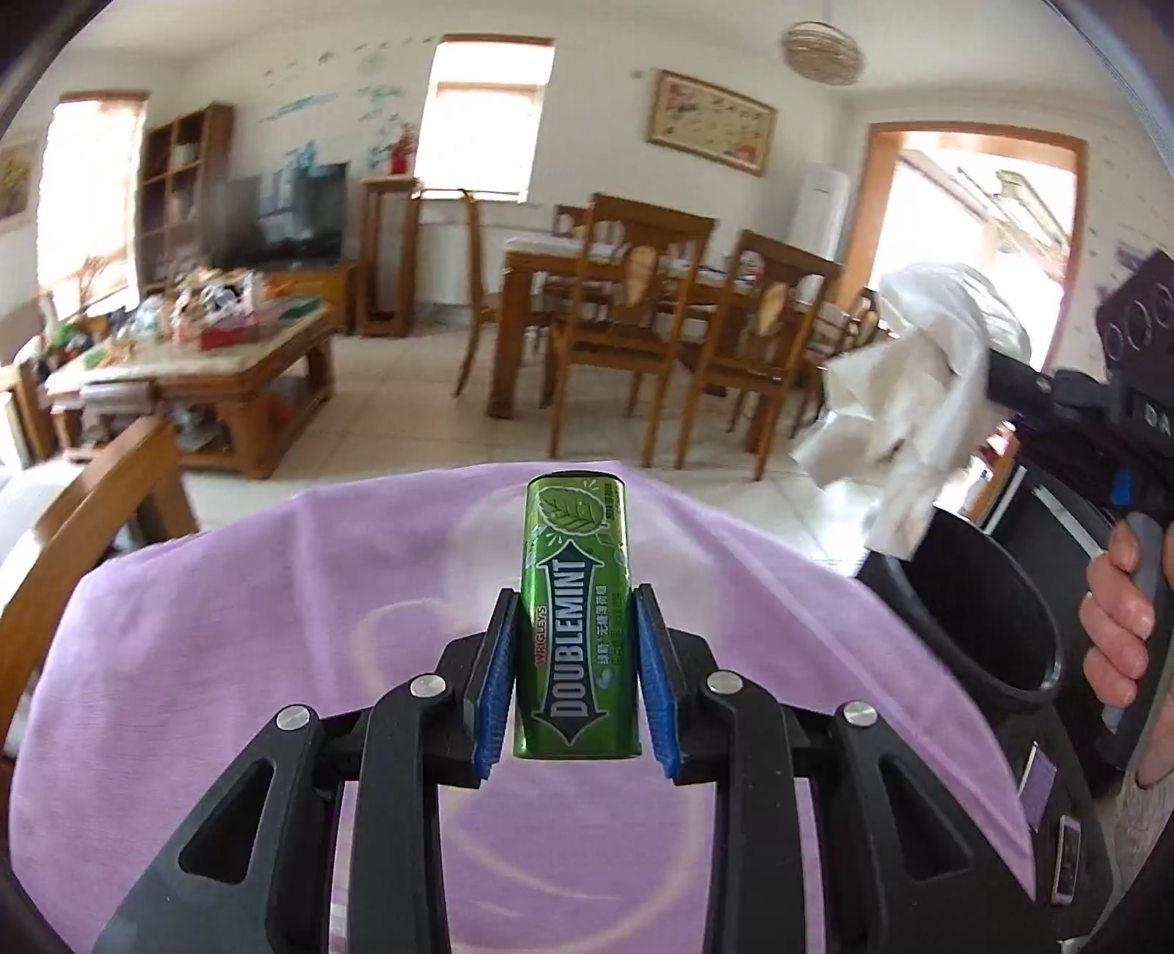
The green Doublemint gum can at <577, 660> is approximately 2.7 centimetres in width.
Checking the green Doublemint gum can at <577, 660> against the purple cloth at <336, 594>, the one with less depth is the green Doublemint gum can.
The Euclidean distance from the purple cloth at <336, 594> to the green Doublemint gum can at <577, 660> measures 17.5 centimetres.
